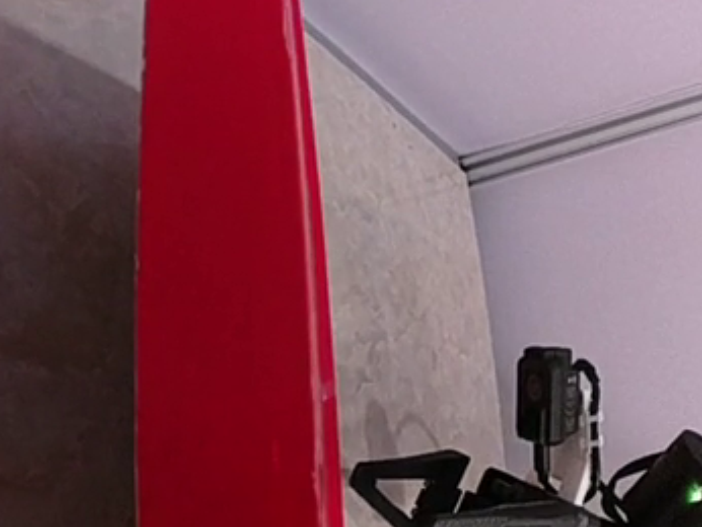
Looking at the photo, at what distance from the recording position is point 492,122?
2.595 feet

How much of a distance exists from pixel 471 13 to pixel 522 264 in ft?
1.174

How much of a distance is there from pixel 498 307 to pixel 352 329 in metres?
0.416

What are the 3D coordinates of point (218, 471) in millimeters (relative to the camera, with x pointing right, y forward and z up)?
(-14, 74, -22)

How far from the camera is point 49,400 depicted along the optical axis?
24.8cm

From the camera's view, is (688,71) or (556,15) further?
(688,71)

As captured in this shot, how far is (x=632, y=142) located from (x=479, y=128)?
0.636 feet

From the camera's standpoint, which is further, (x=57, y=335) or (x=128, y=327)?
(x=128, y=327)

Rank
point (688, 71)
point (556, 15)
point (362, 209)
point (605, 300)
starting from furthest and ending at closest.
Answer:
1. point (605, 300)
2. point (688, 71)
3. point (556, 15)
4. point (362, 209)

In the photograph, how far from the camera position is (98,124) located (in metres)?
0.304

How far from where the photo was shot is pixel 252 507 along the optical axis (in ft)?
0.240

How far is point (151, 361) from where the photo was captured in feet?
0.253

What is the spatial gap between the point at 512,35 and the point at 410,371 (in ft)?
1.024

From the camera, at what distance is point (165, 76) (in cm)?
8.9

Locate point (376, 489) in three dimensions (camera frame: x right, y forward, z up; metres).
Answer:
(0.018, 0.414, -0.134)

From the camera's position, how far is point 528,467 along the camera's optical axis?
2.560 feet

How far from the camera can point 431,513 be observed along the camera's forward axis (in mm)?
402

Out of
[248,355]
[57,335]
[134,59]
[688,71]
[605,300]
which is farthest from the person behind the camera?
[605,300]

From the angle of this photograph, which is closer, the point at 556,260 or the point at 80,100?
the point at 80,100

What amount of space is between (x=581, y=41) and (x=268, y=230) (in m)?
0.636

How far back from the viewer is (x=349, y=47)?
60.9cm

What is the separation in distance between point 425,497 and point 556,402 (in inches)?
3.78

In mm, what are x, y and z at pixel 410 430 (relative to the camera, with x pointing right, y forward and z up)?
(47, 530, -125)
